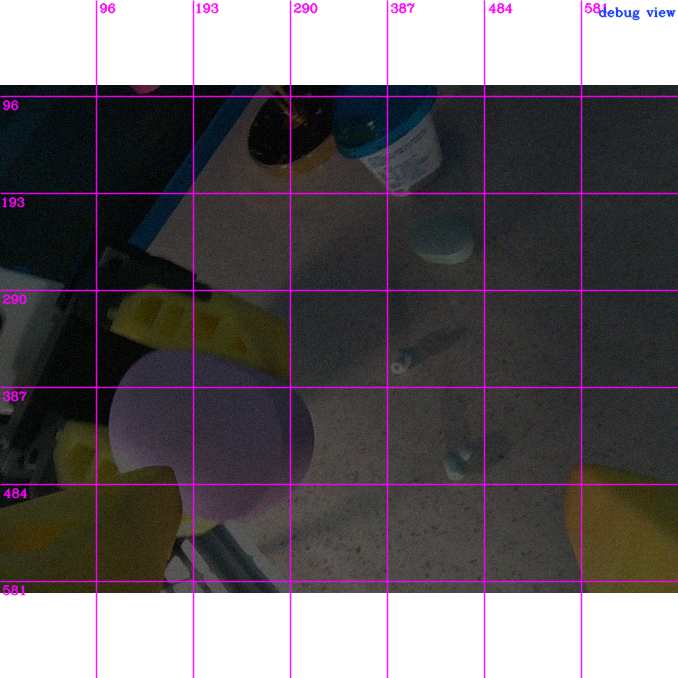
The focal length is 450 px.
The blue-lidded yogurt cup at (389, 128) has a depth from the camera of 380 millimetres.
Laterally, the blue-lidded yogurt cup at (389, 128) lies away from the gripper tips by 18 millimetres right.
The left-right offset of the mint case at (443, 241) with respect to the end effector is 68 millimetres right.
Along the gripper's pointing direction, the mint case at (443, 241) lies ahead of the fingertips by 327 millimetres.
